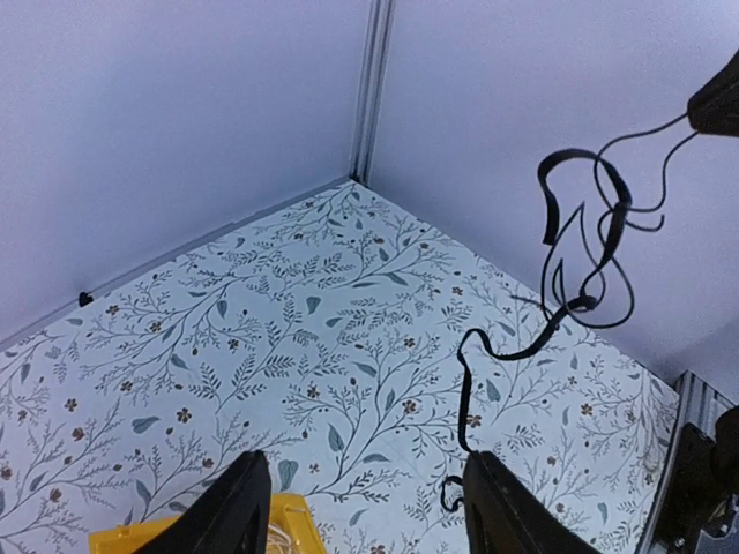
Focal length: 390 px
What depth would a depth sensor at the camera report for the surface at column 113, row 428?
33.4 cm
Camera-to-surface at column 652, row 292 range?
49.7 cm
How far from the camera would you say the surface at column 411, row 222 is?
67.5 cm
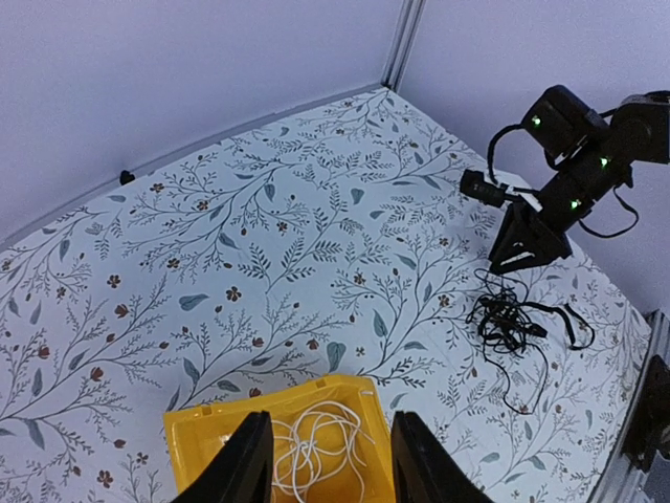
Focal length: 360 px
What depth would a depth sensor at the camera report for the surface at column 325, row 261?
41.6 cm
Camera-to-surface at column 245, row 128 range?
54.2 cm
How far from the camera would you say the surface at column 235, row 176 is?
46.9 cm
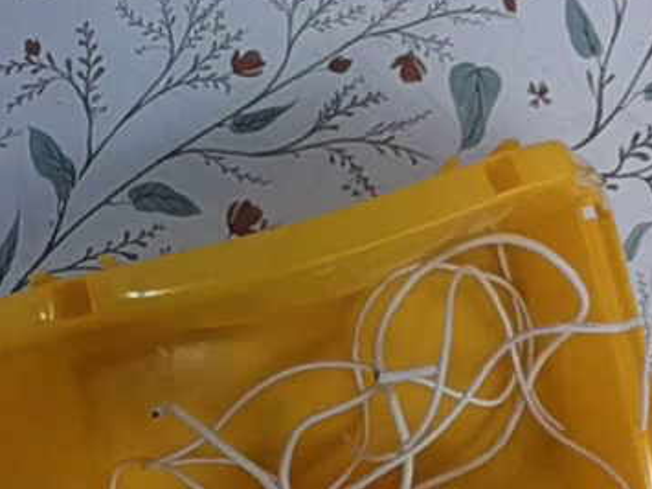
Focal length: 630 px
What depth would a depth sensor at the camera report for the surface at column 410, row 67?
21.0 cm
Camera-to-surface at column 564, row 287 range?
17.1 cm
How far from the camera would you say the surface at column 305, row 214 is?
19.8 cm
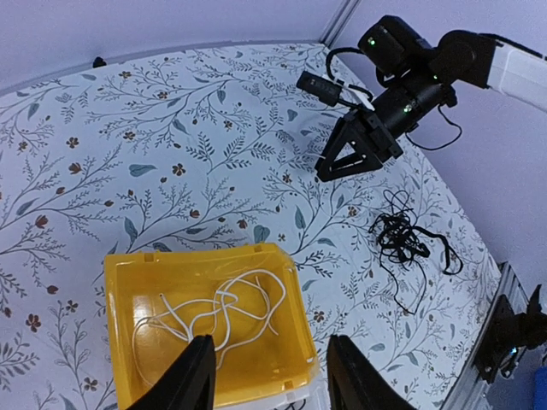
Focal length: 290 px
What depth would a depth sensor at the camera report for the surface at column 238, row 152?
38.2 cm
Camera-to-surface at column 270, row 42 range?
59.6 cm
How far from the camera would you say the surface at column 261, row 264 is?
25.8 cm
